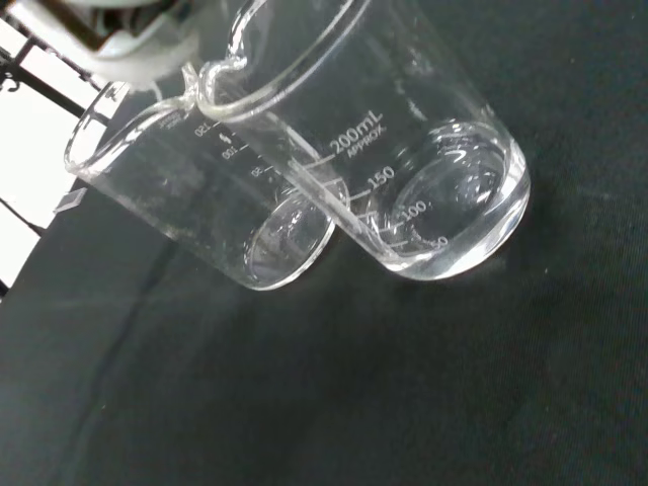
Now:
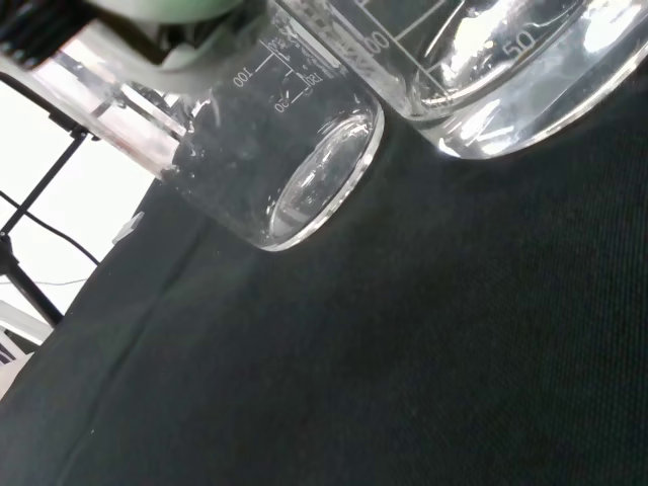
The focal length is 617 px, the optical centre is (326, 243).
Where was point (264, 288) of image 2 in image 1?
[255, 320]
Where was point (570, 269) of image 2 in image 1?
[459, 370]
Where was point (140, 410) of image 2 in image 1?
[154, 397]
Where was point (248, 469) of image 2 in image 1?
[268, 454]
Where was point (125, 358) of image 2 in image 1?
[120, 347]
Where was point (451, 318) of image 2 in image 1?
[396, 382]
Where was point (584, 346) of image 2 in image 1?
[463, 415]
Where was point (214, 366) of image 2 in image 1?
[221, 374]
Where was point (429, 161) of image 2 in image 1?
[377, 260]
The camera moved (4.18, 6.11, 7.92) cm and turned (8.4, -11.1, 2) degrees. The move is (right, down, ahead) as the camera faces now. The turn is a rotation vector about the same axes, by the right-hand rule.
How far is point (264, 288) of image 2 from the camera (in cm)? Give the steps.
Same point in image 1: (255, 320)
Lens distortion: small
Corrected for the turn = (255, 320) rotated by (-8.4, 11.1, -2) degrees = (379, 415)
Parallax in y = 415 - 288 = 127 px
Pixels from centre = 415 - 243 = 172 px
Depth = (focal length * move down - pixels from centre * move ahead) / parallax = (617 * 6.11 - 172 * 7.92) / 127 = (3769.87 - 1362.24) / 127 = 2407.63 / 127 = 19.0 cm
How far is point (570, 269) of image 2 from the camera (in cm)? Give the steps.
Same point in image 1: (459, 370)
Lens distortion: small
Corrected for the turn = (459, 370) rotated by (-8.4, 11.1, -2) degrees = (607, 473)
Parallax in y = 473 - 269 = 204 px
Pixels from centre = 473 - 243 = 230 px
Depth = (focal length * move down - pixels from centre * move ahead) / parallax = (617 * 6.11 - 230 * 7.92) / 204 = (3769.87 - 1821.6) / 204 = 1948.27 / 204 = 9.6 cm
